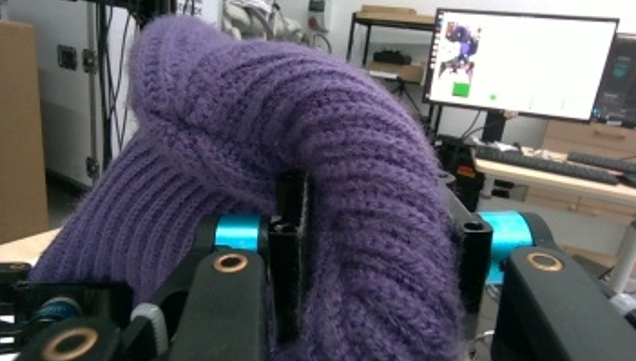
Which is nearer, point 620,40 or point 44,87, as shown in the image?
point 620,40

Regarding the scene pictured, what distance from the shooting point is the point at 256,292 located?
2.51 inches

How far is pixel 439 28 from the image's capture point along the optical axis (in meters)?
1.539

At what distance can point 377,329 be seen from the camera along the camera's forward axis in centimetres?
8.9

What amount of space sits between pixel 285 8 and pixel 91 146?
219.1cm

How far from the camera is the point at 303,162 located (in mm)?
92

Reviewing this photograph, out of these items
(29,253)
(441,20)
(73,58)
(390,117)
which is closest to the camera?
(390,117)

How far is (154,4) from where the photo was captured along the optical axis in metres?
1.167

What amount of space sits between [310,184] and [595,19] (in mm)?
1700

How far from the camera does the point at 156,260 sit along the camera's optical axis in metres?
0.141

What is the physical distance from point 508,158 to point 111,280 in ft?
4.628

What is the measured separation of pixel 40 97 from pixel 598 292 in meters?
2.565

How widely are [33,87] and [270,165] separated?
1901 millimetres

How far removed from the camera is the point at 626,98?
145.0cm

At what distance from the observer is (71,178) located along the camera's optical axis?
2132 millimetres

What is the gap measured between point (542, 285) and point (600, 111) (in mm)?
1800

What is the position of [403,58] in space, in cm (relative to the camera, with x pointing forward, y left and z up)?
(309.3, -67.0, 95.4)

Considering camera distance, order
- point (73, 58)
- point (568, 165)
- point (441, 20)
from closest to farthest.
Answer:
point (568, 165), point (441, 20), point (73, 58)

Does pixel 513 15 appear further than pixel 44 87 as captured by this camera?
No

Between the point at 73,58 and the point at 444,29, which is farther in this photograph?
the point at 73,58

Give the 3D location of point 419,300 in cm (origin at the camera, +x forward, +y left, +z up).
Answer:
(7.6, -2.0, -2.3)

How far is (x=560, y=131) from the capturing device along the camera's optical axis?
85.36 inches

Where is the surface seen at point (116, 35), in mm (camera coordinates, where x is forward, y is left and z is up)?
(1424, 726, 524)
